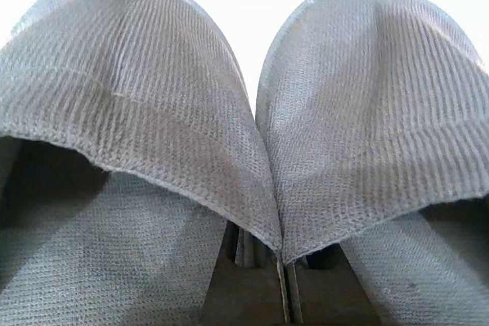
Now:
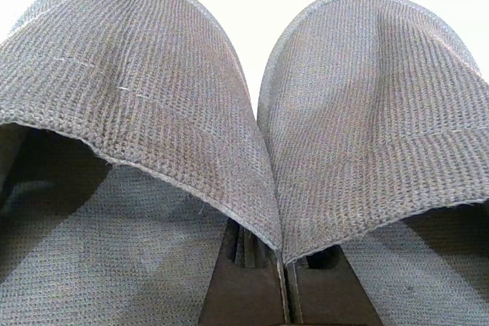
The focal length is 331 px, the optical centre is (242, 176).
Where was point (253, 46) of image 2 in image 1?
[268, 14]
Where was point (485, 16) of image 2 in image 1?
out of view
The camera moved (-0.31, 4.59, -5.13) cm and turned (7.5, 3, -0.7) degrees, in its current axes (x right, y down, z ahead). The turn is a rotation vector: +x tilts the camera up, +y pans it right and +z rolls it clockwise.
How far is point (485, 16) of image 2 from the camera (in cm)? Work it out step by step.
Same point in image 1: out of view, so can't triangulate
Estimated depth ≈ 52.6 cm
